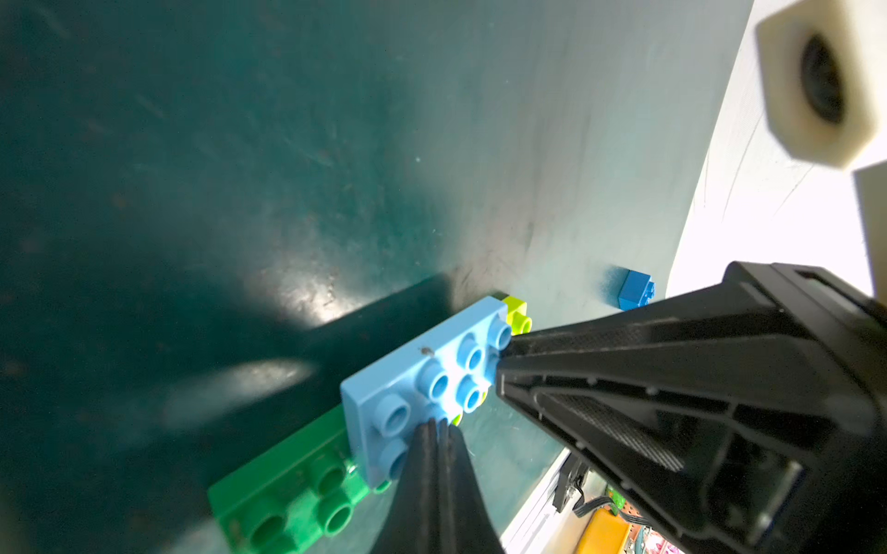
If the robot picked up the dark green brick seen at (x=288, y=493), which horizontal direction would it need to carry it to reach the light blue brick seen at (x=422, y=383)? Right.
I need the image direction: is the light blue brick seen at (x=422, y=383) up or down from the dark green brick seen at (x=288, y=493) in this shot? Up.
